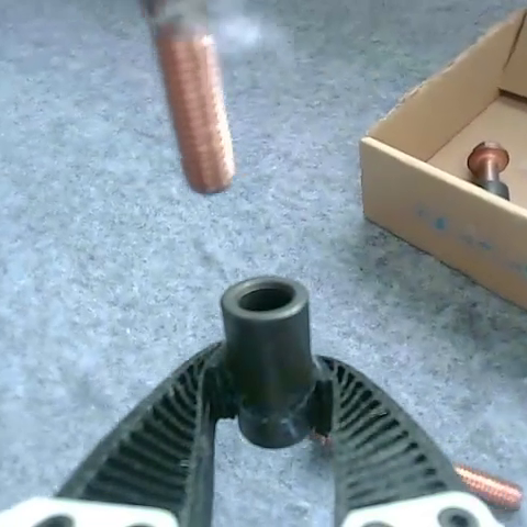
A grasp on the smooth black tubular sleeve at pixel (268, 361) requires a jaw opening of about 19 mm.
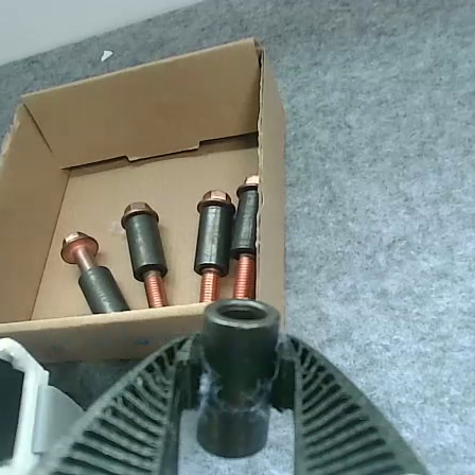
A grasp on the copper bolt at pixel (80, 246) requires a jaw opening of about 18 mm.
